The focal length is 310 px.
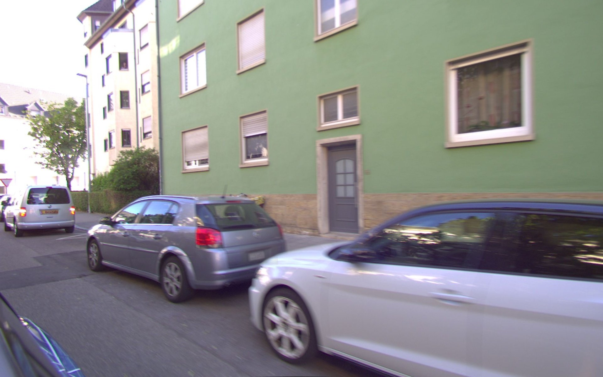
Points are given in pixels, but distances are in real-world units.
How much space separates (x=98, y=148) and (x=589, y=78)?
32.4 m

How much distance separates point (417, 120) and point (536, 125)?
1.96 m

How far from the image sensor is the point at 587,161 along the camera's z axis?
15.6 ft

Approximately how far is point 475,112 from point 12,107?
5644 centimetres

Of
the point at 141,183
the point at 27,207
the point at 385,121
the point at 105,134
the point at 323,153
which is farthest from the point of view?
the point at 105,134

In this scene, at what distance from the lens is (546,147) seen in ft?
16.6

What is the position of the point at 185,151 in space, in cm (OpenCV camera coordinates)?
(-448, -140, 1261)

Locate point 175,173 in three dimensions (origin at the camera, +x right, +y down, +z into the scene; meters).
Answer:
(-5.07, -0.55, 13.04)

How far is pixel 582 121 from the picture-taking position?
477 centimetres

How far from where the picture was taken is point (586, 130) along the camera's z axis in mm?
4754

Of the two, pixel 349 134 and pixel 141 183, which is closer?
pixel 349 134

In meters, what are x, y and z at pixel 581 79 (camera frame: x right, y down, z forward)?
(4.34, -1.59, 4.78)

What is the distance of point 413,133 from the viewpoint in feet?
21.2

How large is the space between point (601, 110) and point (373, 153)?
372 centimetres

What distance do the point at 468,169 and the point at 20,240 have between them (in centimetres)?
1328

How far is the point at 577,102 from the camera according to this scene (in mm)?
4785

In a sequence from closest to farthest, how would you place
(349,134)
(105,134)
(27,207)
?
1. (349,134)
2. (27,207)
3. (105,134)

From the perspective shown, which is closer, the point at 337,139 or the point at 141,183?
the point at 337,139

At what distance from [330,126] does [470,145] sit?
3174mm

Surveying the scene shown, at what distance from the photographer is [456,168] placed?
5965 mm

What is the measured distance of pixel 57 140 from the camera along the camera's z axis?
104ft

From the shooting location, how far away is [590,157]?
473 centimetres

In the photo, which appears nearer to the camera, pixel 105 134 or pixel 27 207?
pixel 27 207
